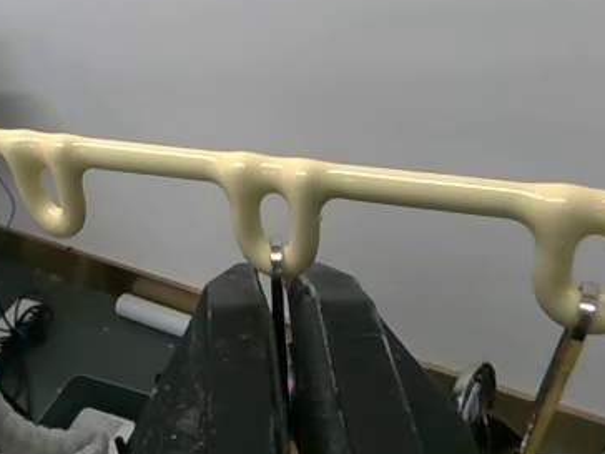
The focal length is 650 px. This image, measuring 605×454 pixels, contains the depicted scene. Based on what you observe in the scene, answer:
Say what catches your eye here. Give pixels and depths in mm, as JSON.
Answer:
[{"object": "metal clip", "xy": [278, 273], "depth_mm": 93}]

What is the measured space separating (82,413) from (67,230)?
1025 mm

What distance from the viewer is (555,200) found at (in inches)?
3.42

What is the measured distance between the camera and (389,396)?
0.069m

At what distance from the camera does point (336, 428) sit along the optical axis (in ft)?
0.216

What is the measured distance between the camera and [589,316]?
0.319 feet

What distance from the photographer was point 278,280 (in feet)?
0.304

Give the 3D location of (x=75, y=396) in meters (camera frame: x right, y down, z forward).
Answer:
(-0.382, 0.287, 1.062)

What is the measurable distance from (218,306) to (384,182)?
0.029 m

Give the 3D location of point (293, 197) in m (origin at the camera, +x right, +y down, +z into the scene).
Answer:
(-0.001, -0.004, 0.091)

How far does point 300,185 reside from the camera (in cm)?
9.1

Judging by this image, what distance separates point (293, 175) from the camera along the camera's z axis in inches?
3.60

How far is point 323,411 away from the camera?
0.070 meters
